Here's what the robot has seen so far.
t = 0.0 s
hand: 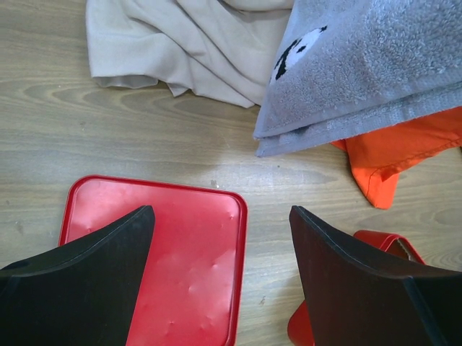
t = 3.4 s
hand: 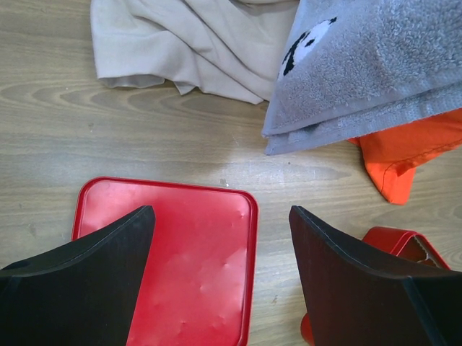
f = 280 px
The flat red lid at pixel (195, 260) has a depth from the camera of 306 millimeters.
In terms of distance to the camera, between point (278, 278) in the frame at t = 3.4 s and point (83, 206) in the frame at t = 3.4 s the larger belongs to point (278, 278) in the frame at t = 3.4 s.
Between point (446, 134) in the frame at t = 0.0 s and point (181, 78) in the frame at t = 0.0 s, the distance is 282 millimeters.
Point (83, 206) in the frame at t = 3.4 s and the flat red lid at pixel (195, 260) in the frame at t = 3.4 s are 125 millimeters apart.
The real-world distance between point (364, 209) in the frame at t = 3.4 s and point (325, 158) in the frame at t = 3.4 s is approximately 90 millimeters.
